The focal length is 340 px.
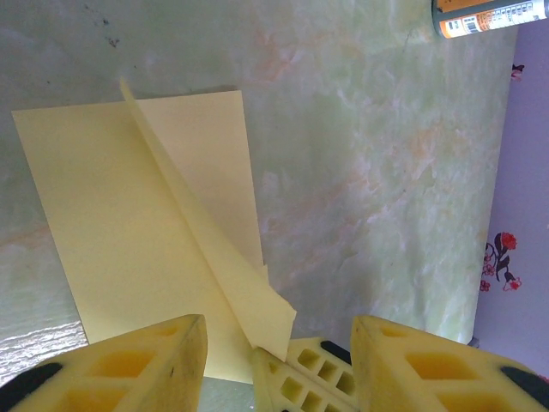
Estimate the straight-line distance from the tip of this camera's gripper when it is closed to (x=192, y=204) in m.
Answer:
0.087

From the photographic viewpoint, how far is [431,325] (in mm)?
434

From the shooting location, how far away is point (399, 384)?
6.1 centimetres

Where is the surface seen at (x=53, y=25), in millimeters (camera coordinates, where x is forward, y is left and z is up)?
(117, 78, 63)

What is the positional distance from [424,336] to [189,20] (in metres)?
0.154

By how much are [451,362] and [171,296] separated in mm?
130

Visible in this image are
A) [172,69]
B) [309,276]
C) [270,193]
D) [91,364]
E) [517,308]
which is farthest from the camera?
[517,308]

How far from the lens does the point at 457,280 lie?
0.486 metres

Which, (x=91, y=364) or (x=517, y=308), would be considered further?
(x=517, y=308)

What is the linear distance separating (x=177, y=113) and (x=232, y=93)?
34 millimetres

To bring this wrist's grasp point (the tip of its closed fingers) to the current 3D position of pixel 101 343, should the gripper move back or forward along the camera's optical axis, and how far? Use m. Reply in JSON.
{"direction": "back", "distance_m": 0.022}

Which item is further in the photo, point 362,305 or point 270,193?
point 362,305

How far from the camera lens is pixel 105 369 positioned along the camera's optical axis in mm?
69

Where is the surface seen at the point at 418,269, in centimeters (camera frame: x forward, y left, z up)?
(37.7, -16.1, -7.2)

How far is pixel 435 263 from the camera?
413 millimetres

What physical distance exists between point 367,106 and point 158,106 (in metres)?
0.171

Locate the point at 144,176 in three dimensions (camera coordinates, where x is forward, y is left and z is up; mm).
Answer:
(147, 57, 13)

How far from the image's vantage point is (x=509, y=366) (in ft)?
0.211

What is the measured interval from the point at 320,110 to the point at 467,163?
319mm

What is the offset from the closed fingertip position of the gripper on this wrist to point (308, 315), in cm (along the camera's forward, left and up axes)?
(15.0, -2.4, -5.0)

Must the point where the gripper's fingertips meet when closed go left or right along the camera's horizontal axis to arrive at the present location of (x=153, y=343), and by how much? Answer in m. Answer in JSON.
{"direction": "left", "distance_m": 0.027}

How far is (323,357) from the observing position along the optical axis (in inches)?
7.33

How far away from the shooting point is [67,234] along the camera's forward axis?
0.424 feet

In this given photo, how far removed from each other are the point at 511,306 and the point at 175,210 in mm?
655

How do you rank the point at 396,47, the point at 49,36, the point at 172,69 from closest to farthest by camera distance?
the point at 49,36
the point at 172,69
the point at 396,47

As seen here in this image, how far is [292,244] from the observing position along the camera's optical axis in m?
0.221

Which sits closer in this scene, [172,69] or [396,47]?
[172,69]
